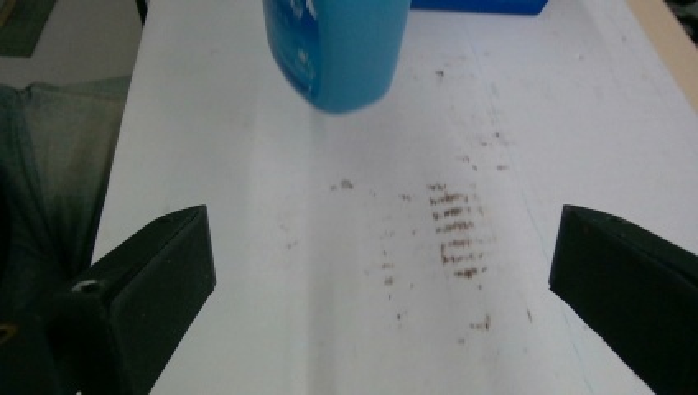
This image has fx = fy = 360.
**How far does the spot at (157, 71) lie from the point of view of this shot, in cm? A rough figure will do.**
29 cm

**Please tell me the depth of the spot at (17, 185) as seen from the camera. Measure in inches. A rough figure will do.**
14 in

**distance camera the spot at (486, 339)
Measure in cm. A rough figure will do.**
22 cm

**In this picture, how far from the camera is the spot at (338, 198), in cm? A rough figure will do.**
26 cm

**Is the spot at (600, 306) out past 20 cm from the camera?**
no

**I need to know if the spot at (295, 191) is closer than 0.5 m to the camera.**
yes

